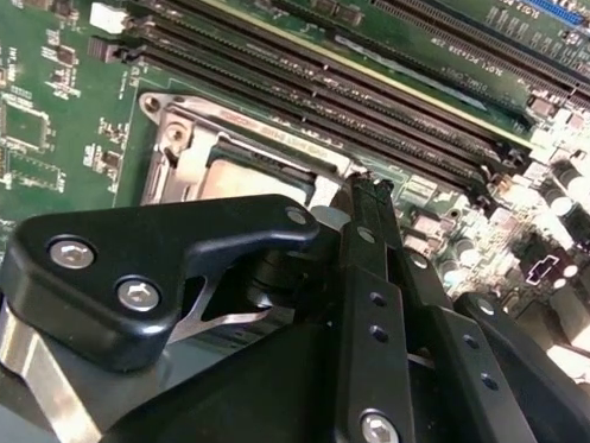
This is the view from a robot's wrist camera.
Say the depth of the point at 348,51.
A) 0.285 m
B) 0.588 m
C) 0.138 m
C)
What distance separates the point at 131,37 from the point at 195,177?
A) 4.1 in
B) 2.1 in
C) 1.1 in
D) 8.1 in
B)
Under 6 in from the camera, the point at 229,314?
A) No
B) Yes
B)
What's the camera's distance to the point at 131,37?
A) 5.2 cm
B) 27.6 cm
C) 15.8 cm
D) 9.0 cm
C)
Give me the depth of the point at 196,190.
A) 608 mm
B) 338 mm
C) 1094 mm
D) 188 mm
D)
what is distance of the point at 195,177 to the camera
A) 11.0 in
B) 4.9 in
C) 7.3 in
C)
